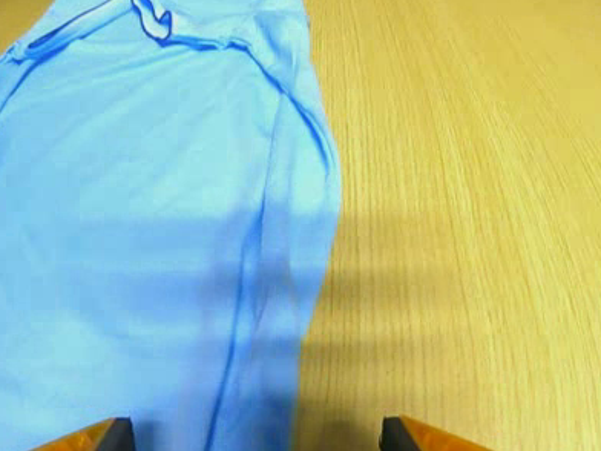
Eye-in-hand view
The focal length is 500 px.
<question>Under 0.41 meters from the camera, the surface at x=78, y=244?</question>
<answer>Yes</answer>
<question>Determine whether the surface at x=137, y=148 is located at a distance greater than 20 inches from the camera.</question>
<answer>No</answer>
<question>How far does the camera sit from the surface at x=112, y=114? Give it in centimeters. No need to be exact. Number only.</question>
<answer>30</answer>
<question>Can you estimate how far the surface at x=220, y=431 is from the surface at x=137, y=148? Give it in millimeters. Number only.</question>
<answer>187</answer>
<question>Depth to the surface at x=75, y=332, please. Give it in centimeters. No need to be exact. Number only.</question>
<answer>20</answer>
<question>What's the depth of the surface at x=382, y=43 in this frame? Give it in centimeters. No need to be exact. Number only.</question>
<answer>35</answer>
